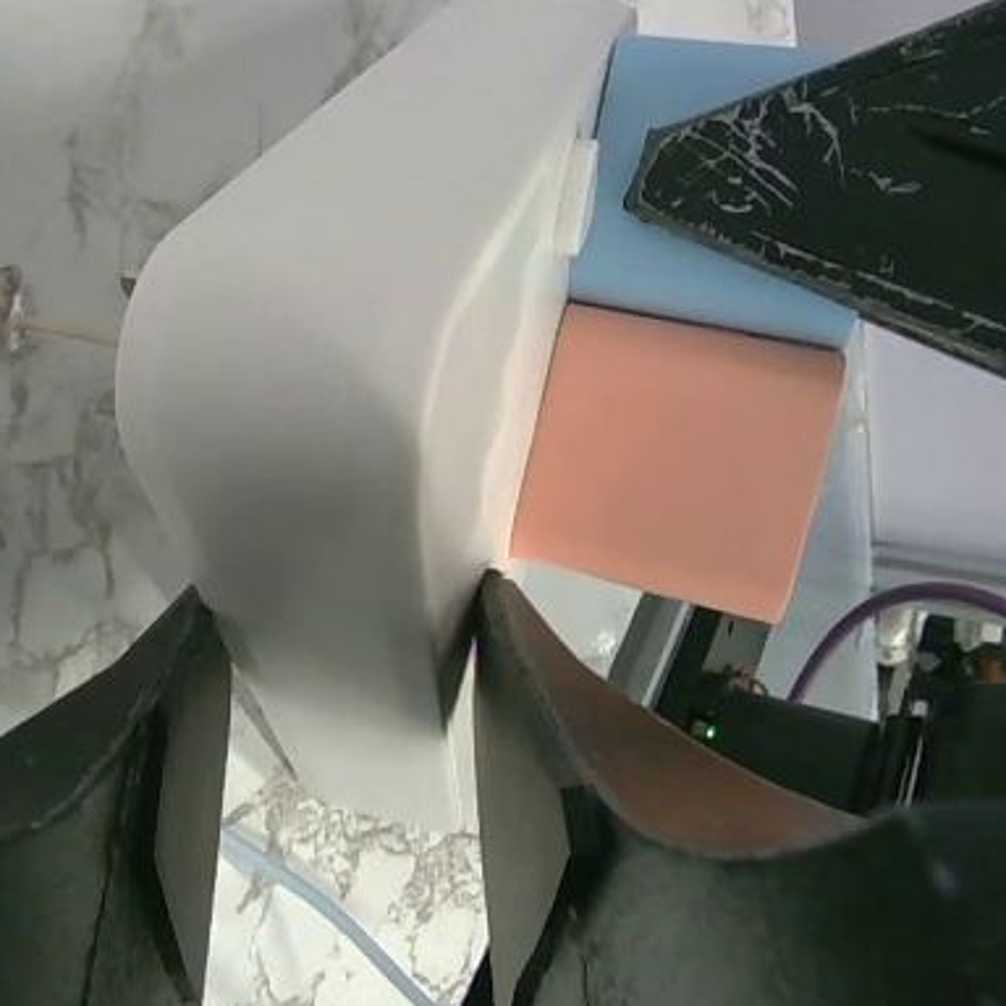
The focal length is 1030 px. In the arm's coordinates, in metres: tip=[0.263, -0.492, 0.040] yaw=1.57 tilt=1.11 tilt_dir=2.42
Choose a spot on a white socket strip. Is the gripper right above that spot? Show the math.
White socket strip: pixel (323, 370)
Where the gripper would land: (196, 576)
Error right in the picture ≈ -0.043 m (measured parallel to the ground, though from here the point appears right of the landing spot)
Error up in the picture ≈ 0.036 m
Picture right, in the arm's axes = (cos(yaw), sin(yaw)) = (cos(1.57), sin(1.57)) = (0.001, 1.000)
Picture up, in the arm's axes = (-sin(yaw), cos(yaw)) = (-1.000, 0.001)
Move = error right × picture right + error up × picture up = -0.043 × (0.001, 1.000) + 0.036 × (-1.000, 0.001) = (-0.036, -0.043) m
Goal = tip + move = (0.263, -0.492) + (-0.036, -0.043) = (0.227, -0.535) m
Distance to move = √((-0.036)² + (-0.043)²) = 0.056 m
Lined up (within 0.02 m)? 0.056 ≥ 0.02, so no
